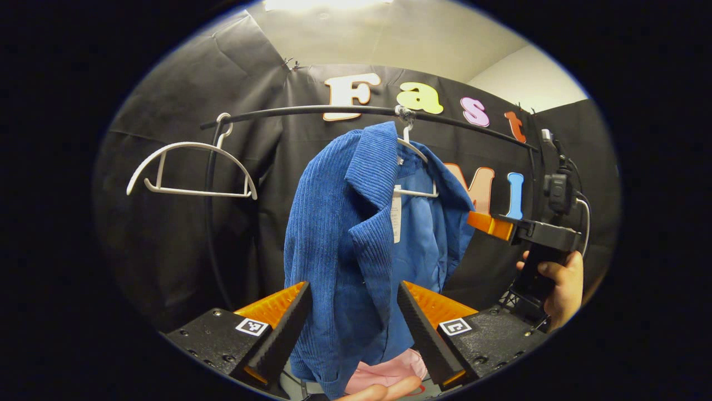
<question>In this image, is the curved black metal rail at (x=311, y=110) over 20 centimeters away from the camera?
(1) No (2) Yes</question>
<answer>(2)</answer>
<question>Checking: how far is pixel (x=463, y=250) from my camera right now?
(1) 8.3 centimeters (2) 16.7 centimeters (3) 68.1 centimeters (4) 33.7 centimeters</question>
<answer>(4)</answer>
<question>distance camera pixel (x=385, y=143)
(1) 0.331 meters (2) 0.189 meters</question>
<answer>(2)</answer>
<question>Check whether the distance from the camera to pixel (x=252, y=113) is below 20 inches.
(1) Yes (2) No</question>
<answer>(1)</answer>
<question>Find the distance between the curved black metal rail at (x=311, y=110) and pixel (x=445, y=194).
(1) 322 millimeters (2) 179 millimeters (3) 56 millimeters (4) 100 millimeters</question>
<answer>(1)</answer>
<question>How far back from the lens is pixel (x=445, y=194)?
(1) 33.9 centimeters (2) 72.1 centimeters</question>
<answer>(1)</answer>
